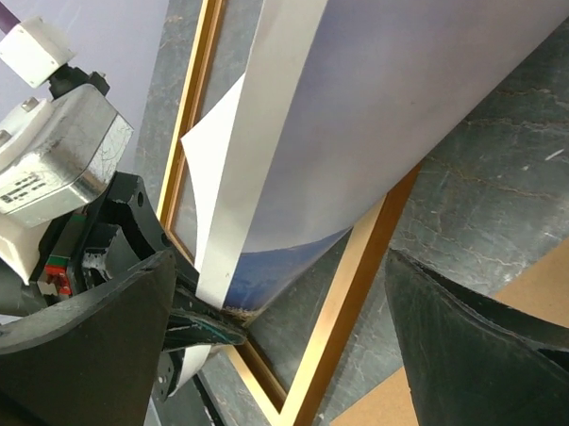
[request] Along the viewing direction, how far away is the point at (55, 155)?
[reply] The camera is 123mm from the point at (55, 155).
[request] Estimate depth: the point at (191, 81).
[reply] The point at (191, 81) sits about 473mm away.
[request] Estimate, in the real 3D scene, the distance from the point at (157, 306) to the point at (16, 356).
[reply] It comes to 68mm.
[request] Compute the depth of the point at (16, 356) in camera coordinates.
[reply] Approximately 62mm.
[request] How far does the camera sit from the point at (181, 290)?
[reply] Roughly 222mm.
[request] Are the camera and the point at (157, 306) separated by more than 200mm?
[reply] No.
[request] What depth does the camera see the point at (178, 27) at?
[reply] It's 556mm away.
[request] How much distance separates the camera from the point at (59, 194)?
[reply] It's roughly 133mm from the lens.
